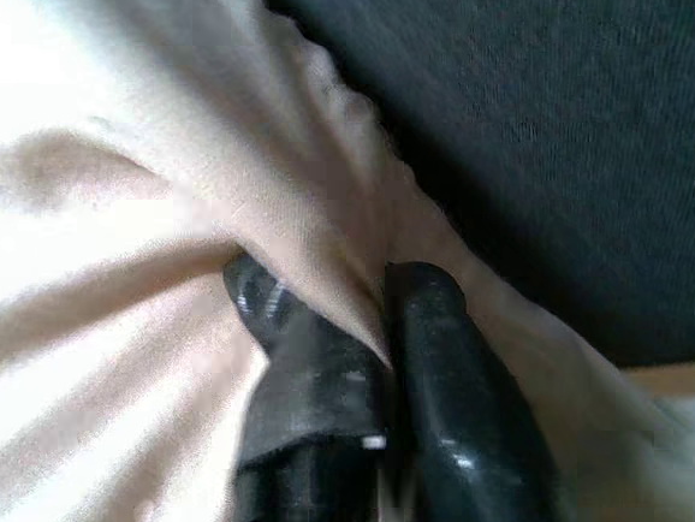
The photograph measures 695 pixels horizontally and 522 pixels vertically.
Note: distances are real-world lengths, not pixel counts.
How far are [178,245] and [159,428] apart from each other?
34 mm

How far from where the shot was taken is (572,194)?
0.170 metres

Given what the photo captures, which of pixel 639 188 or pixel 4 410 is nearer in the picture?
pixel 4 410

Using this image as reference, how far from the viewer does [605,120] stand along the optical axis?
144 millimetres

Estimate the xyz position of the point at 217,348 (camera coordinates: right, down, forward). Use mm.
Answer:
(-26, 18, 98)

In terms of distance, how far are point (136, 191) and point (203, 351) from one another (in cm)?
3.4

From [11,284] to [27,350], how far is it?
14 millimetres

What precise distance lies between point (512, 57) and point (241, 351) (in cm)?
12.1

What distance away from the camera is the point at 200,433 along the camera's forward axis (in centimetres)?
9.0

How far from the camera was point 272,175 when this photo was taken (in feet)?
0.228

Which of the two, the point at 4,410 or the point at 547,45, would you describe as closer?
the point at 4,410

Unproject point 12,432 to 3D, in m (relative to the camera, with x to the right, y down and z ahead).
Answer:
(-0.062, 0.031, 0.089)

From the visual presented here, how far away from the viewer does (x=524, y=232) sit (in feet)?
0.653

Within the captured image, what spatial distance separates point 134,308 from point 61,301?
0.045 feet

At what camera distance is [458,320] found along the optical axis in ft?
0.216

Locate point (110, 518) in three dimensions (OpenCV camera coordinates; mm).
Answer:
(-40, 44, 83)

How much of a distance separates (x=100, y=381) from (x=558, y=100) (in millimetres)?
147

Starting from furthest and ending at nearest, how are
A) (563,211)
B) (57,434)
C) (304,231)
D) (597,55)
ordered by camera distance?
(563,211) → (597,55) → (57,434) → (304,231)

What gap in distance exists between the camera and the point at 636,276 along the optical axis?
17.4cm

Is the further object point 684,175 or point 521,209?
point 521,209

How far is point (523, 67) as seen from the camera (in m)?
0.150

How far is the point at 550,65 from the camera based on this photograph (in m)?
0.143

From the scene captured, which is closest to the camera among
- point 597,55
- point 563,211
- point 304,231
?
point 304,231
